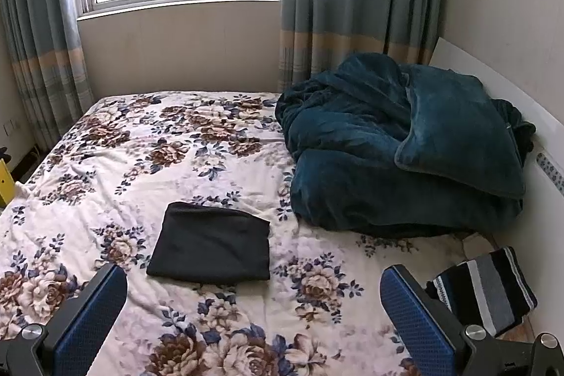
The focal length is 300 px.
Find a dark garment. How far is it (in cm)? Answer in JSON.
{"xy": [211, 245], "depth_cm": 78.9}
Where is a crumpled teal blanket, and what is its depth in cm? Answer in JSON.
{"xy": [403, 144], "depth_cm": 72.7}
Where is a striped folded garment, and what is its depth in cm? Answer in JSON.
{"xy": [483, 290], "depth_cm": 55.4}
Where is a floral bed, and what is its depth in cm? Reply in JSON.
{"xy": [116, 184], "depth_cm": 98.0}
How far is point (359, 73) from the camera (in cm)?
92.6
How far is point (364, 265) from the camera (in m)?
0.753
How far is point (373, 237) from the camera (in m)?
0.822
